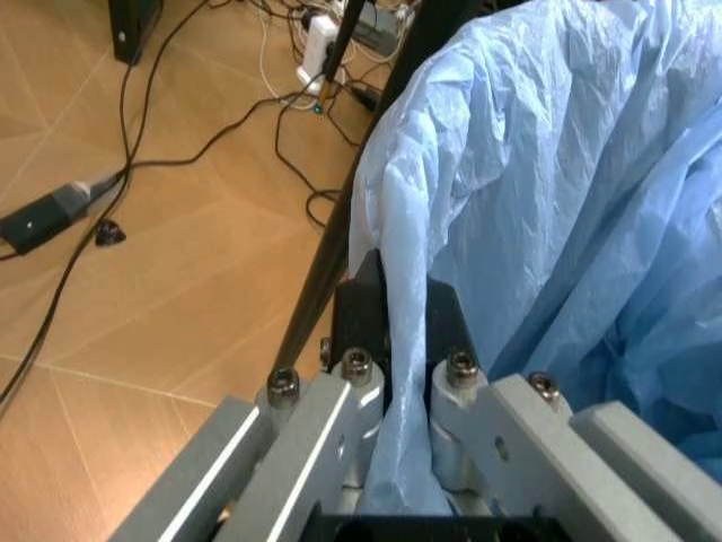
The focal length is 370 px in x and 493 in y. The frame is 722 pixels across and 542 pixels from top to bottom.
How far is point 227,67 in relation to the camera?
1114 mm

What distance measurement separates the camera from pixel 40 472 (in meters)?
0.548

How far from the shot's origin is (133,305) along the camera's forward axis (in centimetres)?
70.5

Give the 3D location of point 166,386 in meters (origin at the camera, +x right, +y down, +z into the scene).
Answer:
(-0.353, 0.153, 0.662)

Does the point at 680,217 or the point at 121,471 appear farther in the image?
the point at 121,471

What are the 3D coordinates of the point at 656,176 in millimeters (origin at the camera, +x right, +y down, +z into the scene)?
(116, -29, 143)

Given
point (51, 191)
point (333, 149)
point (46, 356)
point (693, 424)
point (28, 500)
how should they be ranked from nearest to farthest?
1. point (693, 424)
2. point (28, 500)
3. point (46, 356)
4. point (51, 191)
5. point (333, 149)

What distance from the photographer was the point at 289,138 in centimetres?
107.3

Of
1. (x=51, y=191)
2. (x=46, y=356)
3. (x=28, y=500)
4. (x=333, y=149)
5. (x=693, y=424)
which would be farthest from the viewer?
(x=333, y=149)

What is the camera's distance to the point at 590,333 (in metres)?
0.158

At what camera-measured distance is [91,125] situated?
0.851 metres

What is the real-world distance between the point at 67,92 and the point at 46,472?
67.9cm

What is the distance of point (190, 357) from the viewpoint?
700 mm

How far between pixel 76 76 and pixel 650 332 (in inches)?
46.44

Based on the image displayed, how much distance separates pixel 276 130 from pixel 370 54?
592mm

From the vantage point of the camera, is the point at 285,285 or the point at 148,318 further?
the point at 285,285

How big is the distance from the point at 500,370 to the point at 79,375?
715 millimetres

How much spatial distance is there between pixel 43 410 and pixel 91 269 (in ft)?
0.695

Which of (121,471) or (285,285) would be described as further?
(285,285)

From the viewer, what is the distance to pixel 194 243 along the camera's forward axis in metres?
0.811

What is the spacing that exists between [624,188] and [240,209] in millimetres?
855

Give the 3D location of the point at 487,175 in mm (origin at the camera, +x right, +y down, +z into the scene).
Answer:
(46, -27, 131)

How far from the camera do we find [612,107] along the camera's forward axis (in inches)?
5.24
